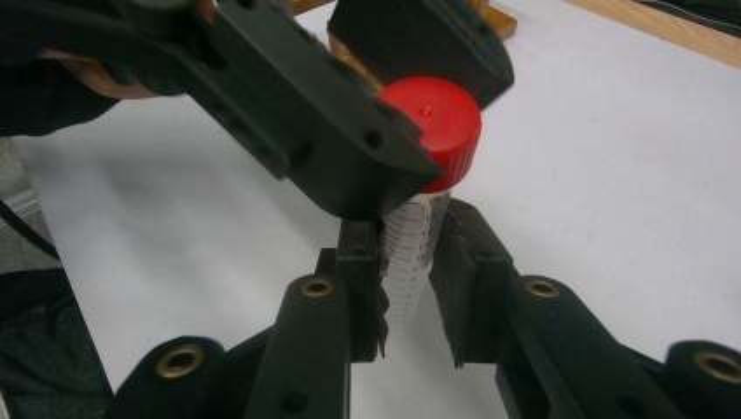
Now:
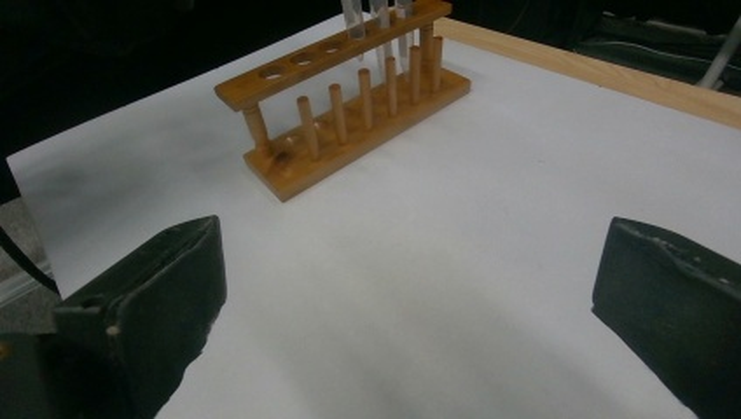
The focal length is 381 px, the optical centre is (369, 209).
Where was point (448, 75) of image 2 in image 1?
[493, 13]
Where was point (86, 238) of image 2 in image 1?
[80, 168]
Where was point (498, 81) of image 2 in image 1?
[547, 25]
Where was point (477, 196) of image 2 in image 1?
[523, 153]
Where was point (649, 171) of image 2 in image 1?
[716, 140]
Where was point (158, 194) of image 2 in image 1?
[160, 124]
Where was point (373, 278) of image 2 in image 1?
hidden
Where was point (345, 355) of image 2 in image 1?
hidden
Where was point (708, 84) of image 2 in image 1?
out of view
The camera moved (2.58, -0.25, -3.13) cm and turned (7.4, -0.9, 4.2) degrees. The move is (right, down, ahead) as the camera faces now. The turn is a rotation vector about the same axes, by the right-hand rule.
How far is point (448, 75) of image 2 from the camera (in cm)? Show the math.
Same point in image 1: (493, 13)
Lens distortion: small
With the camera's turn undone = (493, 13) rotated by (-7.4, 0.9, -4.2) degrees = (480, 63)
Parallax in x = 480 - 448 = 32 px
Pixels from centre = 480 - 369 = 111 px
Depth = (focal length * move right - pixels from centre * move ahead) / parallax = (381 * 2.58 - 111 * (-3.13)) / 32 = (982.98 - (-347.43)) / 32 = 1330.41 / 32 = 41.6 cm
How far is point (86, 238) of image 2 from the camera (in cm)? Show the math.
Same point in image 1: (80, 168)
Lens distortion: small
With the camera's turn undone = (80, 168) rotated by (-7.4, 0.9, -4.2) degrees = (89, 238)
Parallax in x = 89 - 86 = 3 px, too small to triangulate
Estimated depth ≈ 31.2 cm
